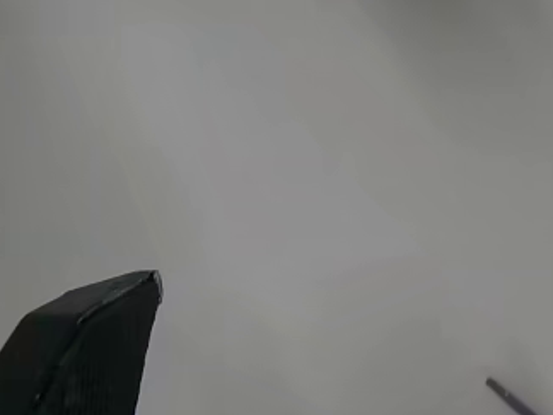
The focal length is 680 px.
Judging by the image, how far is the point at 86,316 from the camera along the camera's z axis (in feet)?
0.257

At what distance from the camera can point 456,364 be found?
217 mm

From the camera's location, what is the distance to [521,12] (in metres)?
0.266

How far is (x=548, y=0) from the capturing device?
26.8cm

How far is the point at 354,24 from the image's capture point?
0.262 metres

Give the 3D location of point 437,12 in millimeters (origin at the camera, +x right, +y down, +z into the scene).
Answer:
(64, -77, 265)

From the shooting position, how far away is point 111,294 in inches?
3.44

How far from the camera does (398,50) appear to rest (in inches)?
10.20

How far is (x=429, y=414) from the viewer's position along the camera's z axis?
0.697 feet

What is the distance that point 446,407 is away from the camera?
0.699 ft

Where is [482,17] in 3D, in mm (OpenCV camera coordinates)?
(82, -75, 264)
